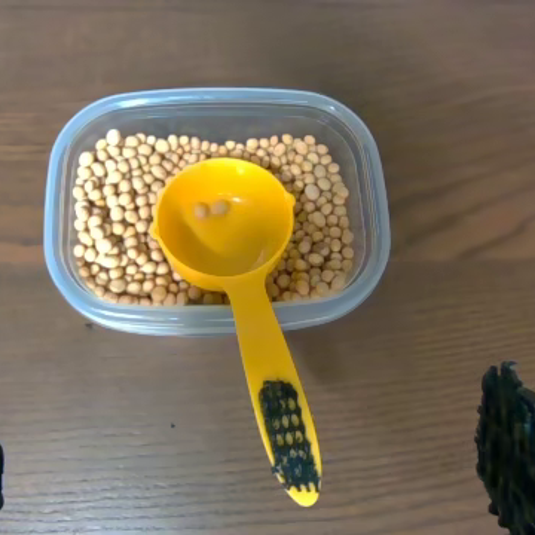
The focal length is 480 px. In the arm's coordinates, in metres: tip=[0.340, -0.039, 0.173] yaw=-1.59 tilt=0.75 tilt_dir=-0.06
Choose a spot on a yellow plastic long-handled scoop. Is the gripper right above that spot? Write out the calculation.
Yellow plastic long-handled scoop: at (222, 247)
Where the gripper would land: (207, 429)
Offset right in the picture ≈ 0.005 m
Offset up in the picture ≈ 0.089 m
Picture right, in the arm's axes = (cos(yaw), sin(yaw)) = (cos(-1.59), sin(-1.59)) = (-0.019, -1.000)
Picture up, in the arm's axes = (-sin(yaw), cos(yaw)) = (1.000, -0.019)
Move = offset right × picture right + offset up × picture up = 0.005 × (-0.019, -1.000) + 0.089 × (1.000, -0.019) = (0.089, -0.007) m
Goal = tip + move = (0.340, -0.039) + (0.089, -0.007) = (0.429, -0.046) m
Distance to move = √(0.089² + (-0.007)²) = 0.089 m
Lined up (within 0.02 m)? 0.089 ≥ 0.02, so no
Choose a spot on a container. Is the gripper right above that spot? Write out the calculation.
Container: at (219, 116)
Where the gripper would land: (207, 429)
Offset right in the picture ≈ 0.003 m
Offset up in the picture ≈ 0.155 m
Picture right, in the arm's axes = (cos(yaw), sin(yaw)) = (cos(-1.59), sin(-1.59)) = (-0.019, -1.000)
Picture up, in the arm's axes = (-sin(yaw), cos(yaw)) = (1.000, -0.019)
Move = offset right × picture right + offset up × picture up = 0.003 × (-0.019, -1.000) + 0.155 × (1.000, -0.019) = (0.155, -0.006) m
Goal = tip + move = (0.340, -0.039) + (0.155, -0.006) = (0.495, -0.045) m
Distance to move = √(0.155² + (-0.006)²) = 0.155 m
Lined up (within 0.02 m)? 0.155 ≥ 0.02, so no
